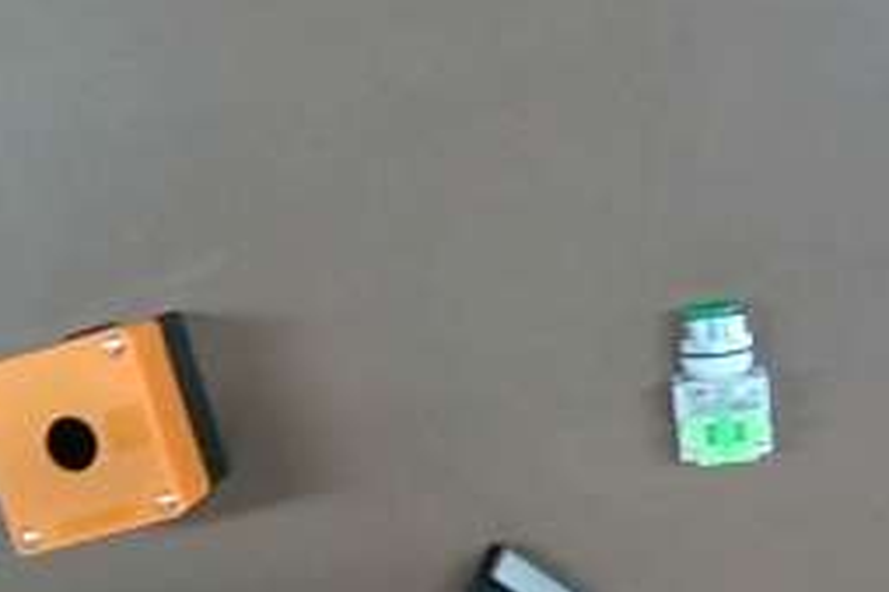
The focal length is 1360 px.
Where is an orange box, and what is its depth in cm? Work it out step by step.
Position in the image: (92, 429)
Edge pixels: (67, 341), (125, 529)
Size in pixels = sqrt((125 - 67)**2 + (529 - 341)**2) = 197 px
Physical size ~ 7.6 cm
Depth = focal length * physical size / size in pixels = 1360 * 7.6 / 197 = 52.5 cm
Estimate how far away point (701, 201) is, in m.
0.56
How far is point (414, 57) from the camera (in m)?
0.56
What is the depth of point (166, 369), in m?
0.54
